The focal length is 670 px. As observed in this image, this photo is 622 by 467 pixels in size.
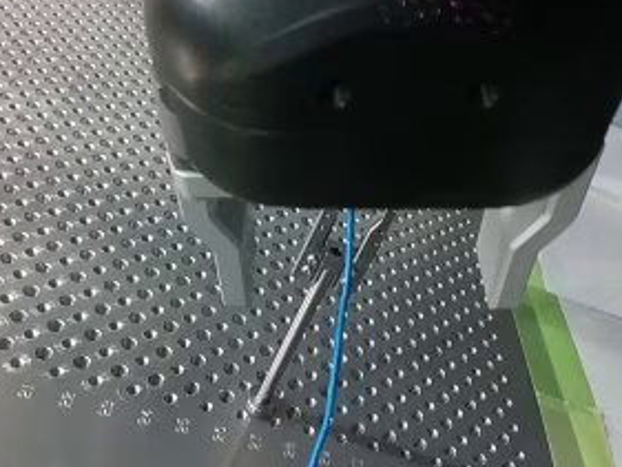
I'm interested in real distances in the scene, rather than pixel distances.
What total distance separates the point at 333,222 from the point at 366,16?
0.219 m

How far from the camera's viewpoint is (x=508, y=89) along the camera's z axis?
0.081m

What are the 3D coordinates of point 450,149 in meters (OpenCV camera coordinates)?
(0.018, -0.011, 0.087)

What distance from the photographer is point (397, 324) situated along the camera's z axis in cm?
47.1

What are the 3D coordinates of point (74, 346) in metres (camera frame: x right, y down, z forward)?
(-0.130, 0.062, 0.369)

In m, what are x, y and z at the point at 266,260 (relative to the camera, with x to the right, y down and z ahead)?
(-0.031, 0.019, 0.473)

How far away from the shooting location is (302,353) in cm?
42.1

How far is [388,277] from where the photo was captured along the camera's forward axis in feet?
1.660

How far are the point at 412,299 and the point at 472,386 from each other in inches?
3.10

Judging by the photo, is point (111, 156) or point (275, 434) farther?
point (111, 156)

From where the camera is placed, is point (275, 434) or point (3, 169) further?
point (3, 169)

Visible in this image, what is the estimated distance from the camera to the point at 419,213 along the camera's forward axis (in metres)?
0.589

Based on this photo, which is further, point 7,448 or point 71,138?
point 71,138

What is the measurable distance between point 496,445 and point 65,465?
10.03 inches

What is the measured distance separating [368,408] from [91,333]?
0.552 feet

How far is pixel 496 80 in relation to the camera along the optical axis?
0.080m

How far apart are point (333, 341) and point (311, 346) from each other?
0.68 inches

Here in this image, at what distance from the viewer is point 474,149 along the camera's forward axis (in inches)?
3.44

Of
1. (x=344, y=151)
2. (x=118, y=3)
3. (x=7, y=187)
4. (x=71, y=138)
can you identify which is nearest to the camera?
(x=344, y=151)

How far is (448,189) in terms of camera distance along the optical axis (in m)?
0.092

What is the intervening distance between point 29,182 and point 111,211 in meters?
0.056

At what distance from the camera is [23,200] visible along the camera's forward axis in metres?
0.439

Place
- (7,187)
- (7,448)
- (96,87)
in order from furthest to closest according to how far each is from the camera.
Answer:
(96,87) → (7,187) → (7,448)
